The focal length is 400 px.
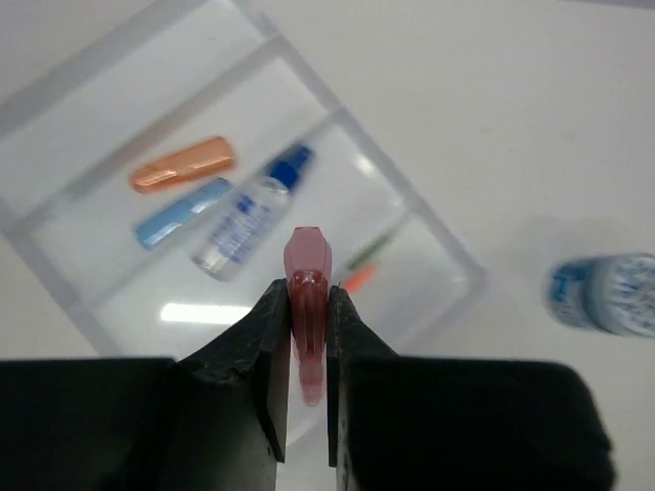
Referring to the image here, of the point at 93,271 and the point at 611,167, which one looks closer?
the point at 93,271

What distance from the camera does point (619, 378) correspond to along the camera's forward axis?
35.6cm

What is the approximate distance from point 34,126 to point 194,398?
382 mm

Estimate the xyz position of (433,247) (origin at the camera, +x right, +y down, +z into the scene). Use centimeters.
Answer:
(9.2, -0.2, 34.9)

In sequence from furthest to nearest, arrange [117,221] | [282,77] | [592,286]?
[282,77]
[117,221]
[592,286]

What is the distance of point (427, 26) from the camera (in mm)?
376

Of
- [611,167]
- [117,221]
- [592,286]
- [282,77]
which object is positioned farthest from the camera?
[611,167]

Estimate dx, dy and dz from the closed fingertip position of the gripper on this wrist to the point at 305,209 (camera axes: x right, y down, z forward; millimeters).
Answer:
(-13, -50, 191)

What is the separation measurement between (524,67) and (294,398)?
370mm

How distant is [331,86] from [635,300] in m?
0.297

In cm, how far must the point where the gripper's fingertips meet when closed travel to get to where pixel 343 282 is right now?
18.7

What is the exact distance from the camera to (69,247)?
319mm

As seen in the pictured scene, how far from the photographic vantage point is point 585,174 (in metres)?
0.375

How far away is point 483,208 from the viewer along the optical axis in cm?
36.2

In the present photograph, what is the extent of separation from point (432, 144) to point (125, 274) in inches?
11.22

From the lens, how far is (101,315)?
0.314 metres

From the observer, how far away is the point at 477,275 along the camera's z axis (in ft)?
1.161

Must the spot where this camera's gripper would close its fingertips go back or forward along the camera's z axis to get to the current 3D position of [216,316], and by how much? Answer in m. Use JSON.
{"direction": "forward", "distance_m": 0.175}

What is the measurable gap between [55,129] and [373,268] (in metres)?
0.288

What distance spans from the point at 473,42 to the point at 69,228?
0.395m

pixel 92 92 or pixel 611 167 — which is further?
pixel 611 167

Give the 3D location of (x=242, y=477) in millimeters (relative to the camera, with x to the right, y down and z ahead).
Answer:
(-15, 41, 72)

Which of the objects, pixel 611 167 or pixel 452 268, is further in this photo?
pixel 611 167

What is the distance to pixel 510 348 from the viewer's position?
13.77 inches

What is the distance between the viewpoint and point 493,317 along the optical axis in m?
0.351

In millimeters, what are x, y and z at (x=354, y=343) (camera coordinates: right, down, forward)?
(6, 21, 90)

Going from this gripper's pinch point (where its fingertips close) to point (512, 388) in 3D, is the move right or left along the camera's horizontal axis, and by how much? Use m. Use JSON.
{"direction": "right", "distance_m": 0.021}
